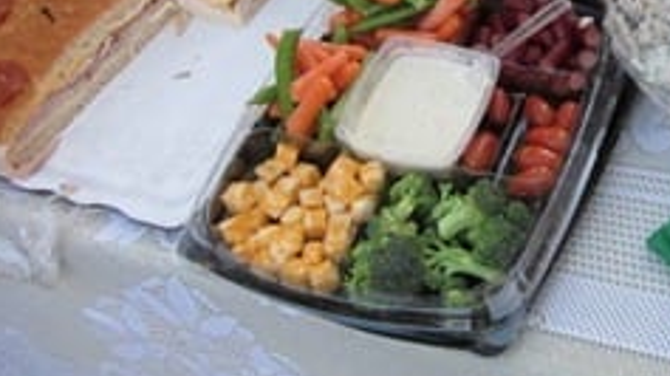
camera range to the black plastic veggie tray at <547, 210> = 106.7 cm
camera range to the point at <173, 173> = 115.3 cm
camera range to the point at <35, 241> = 114.8 cm
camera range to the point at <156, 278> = 112.2 cm
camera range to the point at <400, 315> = 103.3 cm
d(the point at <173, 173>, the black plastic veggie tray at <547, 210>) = 28.9 cm
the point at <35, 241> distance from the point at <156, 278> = 10.2 cm
